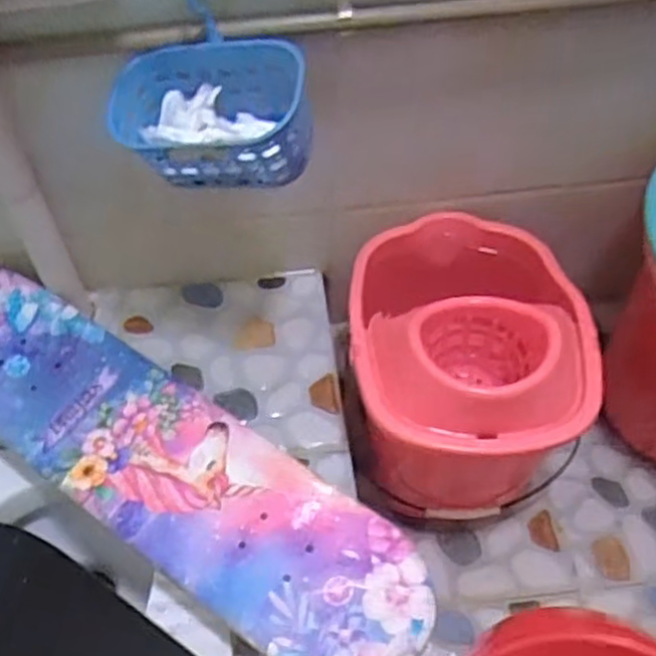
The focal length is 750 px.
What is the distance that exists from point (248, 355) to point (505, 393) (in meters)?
0.394

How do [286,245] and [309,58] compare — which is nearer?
[309,58]

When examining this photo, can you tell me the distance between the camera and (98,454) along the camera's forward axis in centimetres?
87.9

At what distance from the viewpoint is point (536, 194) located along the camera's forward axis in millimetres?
1097

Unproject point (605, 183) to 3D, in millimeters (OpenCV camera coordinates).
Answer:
(383, -199, 1092)

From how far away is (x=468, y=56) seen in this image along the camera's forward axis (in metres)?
0.863

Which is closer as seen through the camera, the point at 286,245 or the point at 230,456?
the point at 230,456

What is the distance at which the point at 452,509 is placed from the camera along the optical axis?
1.019m

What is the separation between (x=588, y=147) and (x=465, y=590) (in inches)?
24.14

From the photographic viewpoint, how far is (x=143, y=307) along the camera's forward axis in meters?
1.101

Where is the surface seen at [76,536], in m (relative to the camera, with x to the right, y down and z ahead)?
(-0.356, 0.296, 1.023)

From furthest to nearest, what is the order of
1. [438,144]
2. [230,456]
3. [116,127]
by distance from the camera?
1. [438,144]
2. [230,456]
3. [116,127]

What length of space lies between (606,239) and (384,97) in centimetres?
47.6

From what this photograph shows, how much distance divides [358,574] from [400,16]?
585 mm

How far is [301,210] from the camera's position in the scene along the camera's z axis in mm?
1050

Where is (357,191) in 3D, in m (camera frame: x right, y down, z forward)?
(0.038, -0.184, 1.035)

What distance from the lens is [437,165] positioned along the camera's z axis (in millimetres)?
1018

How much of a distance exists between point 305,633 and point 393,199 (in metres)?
0.587

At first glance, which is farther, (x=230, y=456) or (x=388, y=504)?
(x=388, y=504)

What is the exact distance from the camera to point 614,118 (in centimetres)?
97.8

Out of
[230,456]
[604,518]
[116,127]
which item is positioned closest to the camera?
[116,127]

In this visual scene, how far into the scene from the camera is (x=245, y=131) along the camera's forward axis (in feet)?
2.585

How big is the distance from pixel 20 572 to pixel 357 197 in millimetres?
645
